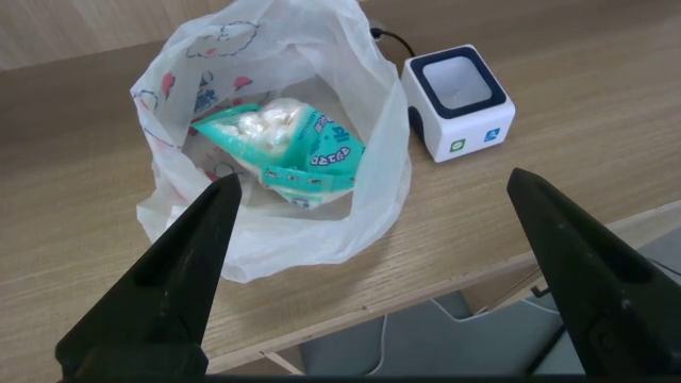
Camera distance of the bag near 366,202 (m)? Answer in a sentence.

Relative to the camera, the bag near 366,202 sits at a depth of 0.274 m.

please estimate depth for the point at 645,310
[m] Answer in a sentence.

Seen from the camera, the point at 645,310 lies at a depth of 0.069 m.

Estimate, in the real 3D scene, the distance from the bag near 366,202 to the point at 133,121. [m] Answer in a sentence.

From the bag near 366,202 to the point at 133,121 it is 0.333 m.

